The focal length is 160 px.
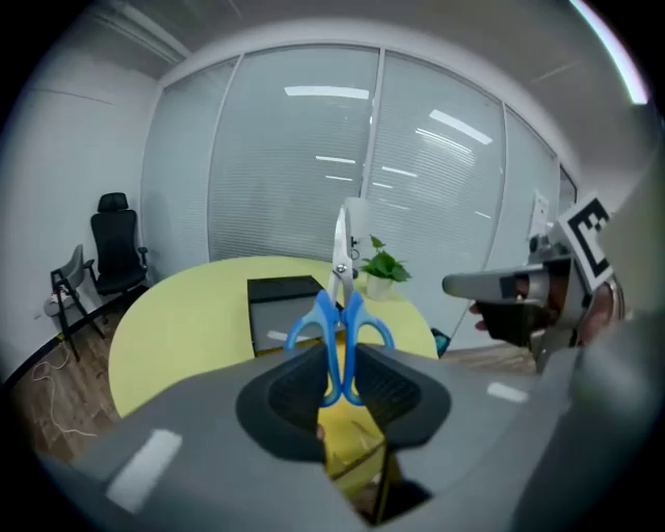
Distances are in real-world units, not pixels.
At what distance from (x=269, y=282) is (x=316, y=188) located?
0.680 meters

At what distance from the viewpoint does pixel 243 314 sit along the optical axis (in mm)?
375

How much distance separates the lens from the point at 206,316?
1.078 ft

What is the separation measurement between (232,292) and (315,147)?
893 millimetres

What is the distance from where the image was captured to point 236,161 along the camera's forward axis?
2.695 ft

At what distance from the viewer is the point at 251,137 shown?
77.5 cm

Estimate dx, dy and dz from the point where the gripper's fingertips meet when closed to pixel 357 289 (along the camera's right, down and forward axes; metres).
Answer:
(0.088, 0.044, 0.522)

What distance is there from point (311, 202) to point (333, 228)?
20.6 cm

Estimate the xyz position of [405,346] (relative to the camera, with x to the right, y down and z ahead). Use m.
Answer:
(0.179, 0.204, 0.349)

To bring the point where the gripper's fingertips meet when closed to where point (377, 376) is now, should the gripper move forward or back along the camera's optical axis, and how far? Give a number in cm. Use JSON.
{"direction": "back", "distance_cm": 3.5}

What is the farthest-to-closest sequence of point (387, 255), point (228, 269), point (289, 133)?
point (289, 133) > point (228, 269) > point (387, 255)

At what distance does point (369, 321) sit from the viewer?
111 mm

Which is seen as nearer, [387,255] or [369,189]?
[387,255]

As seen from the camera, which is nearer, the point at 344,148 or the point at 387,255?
the point at 387,255

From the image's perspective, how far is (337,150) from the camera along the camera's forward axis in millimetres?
800

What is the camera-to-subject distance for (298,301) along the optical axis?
38.2 centimetres

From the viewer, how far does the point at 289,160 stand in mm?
825

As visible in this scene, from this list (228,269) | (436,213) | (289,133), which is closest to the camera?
(228,269)

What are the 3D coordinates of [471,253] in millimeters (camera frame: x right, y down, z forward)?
(1012, -94, 942)

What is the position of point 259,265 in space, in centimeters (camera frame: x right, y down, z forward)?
(-37.4, -0.1, 73.3)

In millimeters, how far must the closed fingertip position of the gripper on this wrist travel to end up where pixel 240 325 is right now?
339

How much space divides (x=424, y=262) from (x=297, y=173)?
1.001 meters

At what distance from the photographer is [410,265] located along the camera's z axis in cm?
99.6

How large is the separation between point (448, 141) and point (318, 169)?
0.885 meters

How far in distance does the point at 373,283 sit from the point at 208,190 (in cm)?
124.5

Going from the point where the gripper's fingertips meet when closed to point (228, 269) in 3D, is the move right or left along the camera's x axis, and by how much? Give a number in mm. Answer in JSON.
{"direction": "left", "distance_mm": 485}

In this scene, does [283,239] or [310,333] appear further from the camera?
[283,239]
